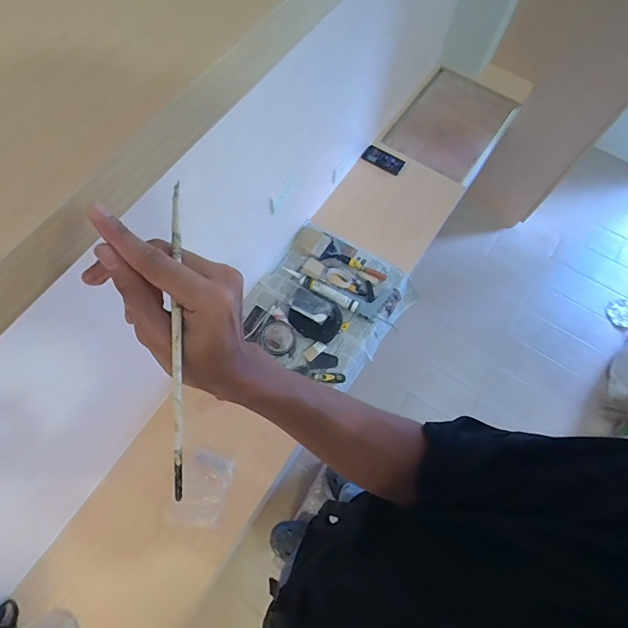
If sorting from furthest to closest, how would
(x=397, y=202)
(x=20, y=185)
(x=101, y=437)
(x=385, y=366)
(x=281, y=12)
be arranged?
(x=385, y=366) > (x=397, y=202) > (x=101, y=437) > (x=281, y=12) > (x=20, y=185)

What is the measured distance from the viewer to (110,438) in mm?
1196

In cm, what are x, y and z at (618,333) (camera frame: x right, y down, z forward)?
(156.6, 10.1, 207.5)

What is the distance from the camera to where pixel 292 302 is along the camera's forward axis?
1316mm

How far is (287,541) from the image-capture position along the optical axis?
4.128ft

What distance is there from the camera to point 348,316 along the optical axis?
4.263ft

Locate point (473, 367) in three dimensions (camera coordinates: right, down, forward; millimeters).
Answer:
(808, 274, 2050)

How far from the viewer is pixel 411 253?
186.8cm

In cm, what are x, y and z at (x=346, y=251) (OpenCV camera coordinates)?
(11.3, -21.5, 139.4)

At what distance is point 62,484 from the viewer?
1.12 m

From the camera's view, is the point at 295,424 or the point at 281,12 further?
the point at 295,424

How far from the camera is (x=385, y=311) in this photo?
134.4 cm

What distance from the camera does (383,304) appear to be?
1.35 metres

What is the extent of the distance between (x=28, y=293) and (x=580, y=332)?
2.46 m

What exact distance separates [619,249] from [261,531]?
7.973 ft

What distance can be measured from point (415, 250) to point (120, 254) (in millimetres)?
1736

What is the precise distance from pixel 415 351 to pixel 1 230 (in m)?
1.98

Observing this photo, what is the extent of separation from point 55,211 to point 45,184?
0.02m

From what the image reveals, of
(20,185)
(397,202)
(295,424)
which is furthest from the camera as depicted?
(397,202)

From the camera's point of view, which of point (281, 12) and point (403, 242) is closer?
point (281, 12)

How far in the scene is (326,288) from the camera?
1.31m

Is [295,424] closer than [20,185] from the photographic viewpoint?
No

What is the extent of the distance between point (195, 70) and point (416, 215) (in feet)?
5.05
